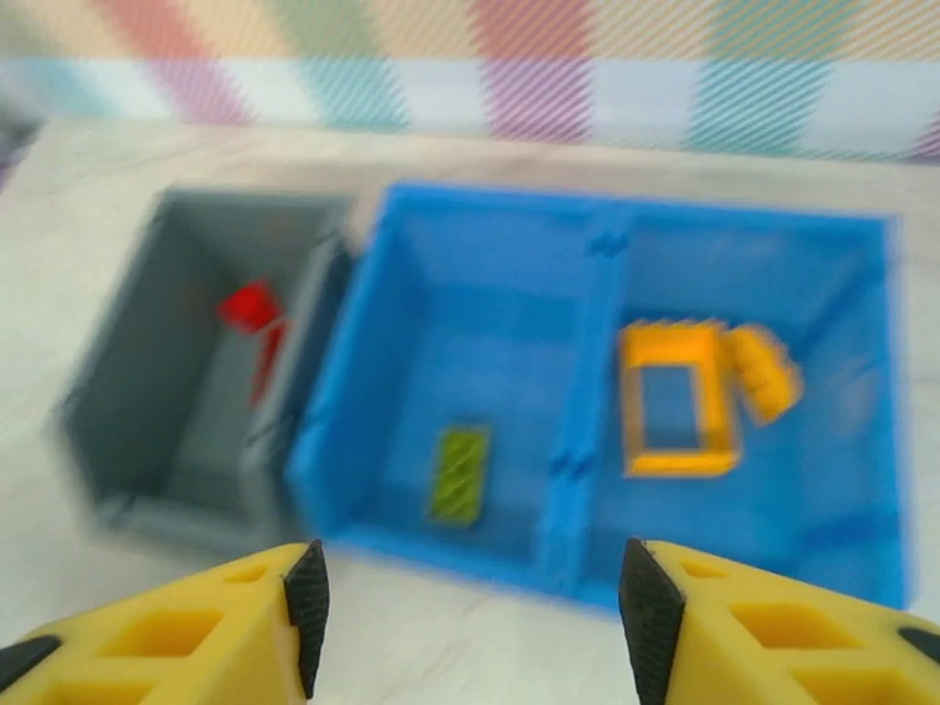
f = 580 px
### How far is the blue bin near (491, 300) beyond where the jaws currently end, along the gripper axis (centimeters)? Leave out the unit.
37.1

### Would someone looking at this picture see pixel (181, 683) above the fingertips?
no

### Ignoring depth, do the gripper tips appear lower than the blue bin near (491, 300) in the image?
yes

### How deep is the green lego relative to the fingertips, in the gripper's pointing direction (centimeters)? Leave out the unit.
26.2

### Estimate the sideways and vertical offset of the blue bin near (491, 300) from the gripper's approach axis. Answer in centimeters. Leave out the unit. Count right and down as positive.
(+1.9, +9.5)

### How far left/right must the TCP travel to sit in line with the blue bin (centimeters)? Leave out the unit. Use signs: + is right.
+1.9

